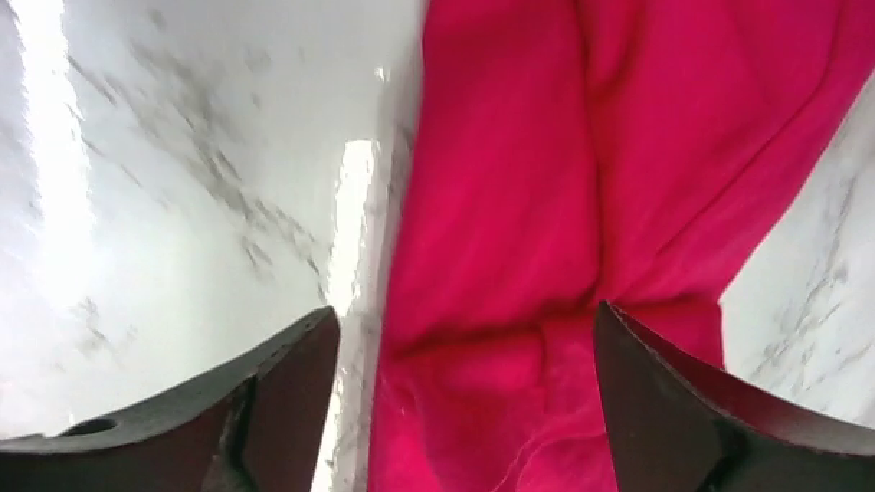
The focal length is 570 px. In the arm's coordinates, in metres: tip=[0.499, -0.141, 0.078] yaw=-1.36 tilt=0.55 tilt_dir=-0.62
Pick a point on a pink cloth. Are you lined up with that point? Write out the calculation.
Pink cloth: at (648, 65)
Where the gripper would land: (394, 223)
Gap right in the picture ≈ 0.087 m
Gap up in the picture ≈ 0.048 m
Picture right, in the arm's axes = (cos(yaw), sin(yaw)) = (cos(-1.36), sin(-1.36)) = (0.209, -0.978)
Picture up, in the arm's axes = (-sin(yaw), cos(yaw)) = (0.978, 0.209)
Move = gap right × picture right + gap up × picture up = 0.087 × (0.209, -0.978) + 0.048 × (0.978, 0.209) = (0.065, -0.075) m
New position = tip + move = (0.499, -0.141) + (0.065, -0.075) = (0.564, -0.216) m
Length of the move = √(0.065² + (-0.075)²) = 0.099 m
Lined up (within 0.02 m)? 0.099 ≥ 0.02, so no
